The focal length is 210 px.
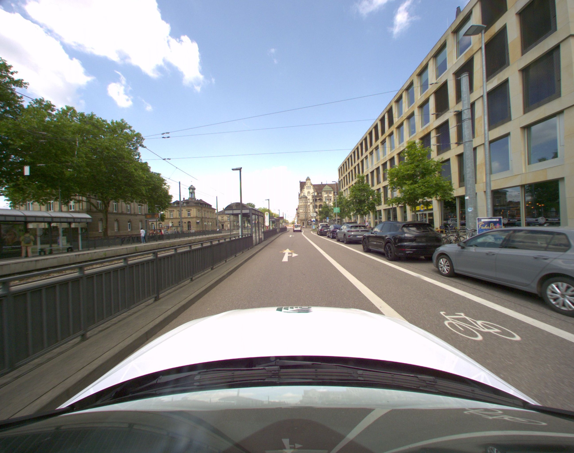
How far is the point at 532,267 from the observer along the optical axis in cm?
396

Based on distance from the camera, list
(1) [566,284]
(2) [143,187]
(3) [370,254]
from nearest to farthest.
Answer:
(1) [566,284] < (3) [370,254] < (2) [143,187]

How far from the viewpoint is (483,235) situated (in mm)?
5195

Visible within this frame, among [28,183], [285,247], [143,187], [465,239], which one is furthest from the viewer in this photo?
[143,187]

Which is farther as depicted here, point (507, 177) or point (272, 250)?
point (507, 177)

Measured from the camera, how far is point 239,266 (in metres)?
7.97

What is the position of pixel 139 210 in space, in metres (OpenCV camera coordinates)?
(-35.91, -3.49, 50.94)

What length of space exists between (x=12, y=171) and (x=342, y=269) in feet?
91.2

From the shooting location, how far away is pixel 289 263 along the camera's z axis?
8.57m

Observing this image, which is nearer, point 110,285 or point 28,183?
point 110,285

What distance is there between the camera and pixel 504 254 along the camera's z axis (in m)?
4.48

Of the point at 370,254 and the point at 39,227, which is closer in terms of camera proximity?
the point at 370,254

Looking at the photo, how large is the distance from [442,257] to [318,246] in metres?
8.84

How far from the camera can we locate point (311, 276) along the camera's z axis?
21.0ft

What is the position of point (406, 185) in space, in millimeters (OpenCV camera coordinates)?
(7254, -2451, 13534)

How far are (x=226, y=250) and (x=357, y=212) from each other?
2283cm

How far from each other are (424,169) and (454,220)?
32.0 feet

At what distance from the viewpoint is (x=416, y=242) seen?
8.21m

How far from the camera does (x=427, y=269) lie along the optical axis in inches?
281

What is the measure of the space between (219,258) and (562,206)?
1884cm

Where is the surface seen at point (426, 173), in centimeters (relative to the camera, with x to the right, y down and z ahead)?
(933, -355, 1480)

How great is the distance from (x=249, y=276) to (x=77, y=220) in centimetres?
1741

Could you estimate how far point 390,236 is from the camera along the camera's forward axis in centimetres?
899
